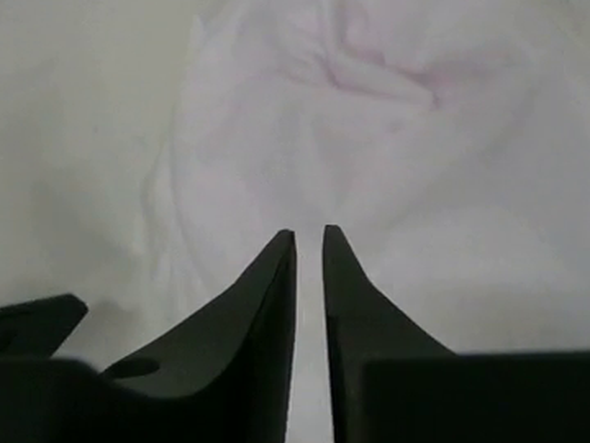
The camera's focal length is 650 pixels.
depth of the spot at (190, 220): 0.360 m
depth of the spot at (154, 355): 0.083 m
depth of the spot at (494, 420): 0.032 m
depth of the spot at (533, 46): 0.227 m
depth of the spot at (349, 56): 0.282 m
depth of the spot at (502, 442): 0.032 m
